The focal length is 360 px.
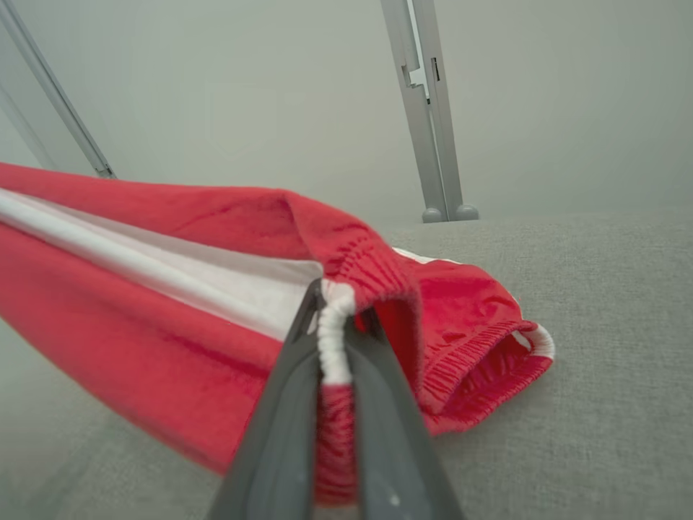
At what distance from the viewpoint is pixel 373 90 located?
2.094ft

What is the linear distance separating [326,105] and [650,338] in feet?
2.061

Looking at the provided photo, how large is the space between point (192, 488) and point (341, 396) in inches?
7.93

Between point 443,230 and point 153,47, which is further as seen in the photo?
point 153,47

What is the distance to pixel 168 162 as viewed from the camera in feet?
3.173

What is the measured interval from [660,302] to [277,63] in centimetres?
69.2

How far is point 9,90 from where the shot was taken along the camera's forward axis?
830mm

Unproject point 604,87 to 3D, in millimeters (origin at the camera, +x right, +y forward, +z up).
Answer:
(358, 506, 240)

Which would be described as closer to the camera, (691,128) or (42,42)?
(691,128)

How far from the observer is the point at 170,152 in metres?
0.944

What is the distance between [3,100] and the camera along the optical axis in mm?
806

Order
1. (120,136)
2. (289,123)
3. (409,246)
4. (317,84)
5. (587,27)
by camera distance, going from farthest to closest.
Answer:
(120,136) > (289,123) > (317,84) > (587,27) > (409,246)

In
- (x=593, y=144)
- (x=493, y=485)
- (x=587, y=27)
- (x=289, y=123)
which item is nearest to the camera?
(x=493, y=485)

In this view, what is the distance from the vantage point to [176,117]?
0.861m

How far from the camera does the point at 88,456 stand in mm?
255

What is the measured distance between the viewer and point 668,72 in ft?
1.540

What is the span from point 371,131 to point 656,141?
431 mm

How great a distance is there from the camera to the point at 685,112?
48.4 centimetres

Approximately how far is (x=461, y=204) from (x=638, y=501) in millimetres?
593

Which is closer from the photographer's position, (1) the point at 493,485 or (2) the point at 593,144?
(1) the point at 493,485

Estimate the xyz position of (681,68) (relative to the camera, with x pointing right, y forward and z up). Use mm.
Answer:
(429, 462, 246)

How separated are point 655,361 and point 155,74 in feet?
3.297

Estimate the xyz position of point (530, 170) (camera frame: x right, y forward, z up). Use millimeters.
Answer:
(304, 609, 149)
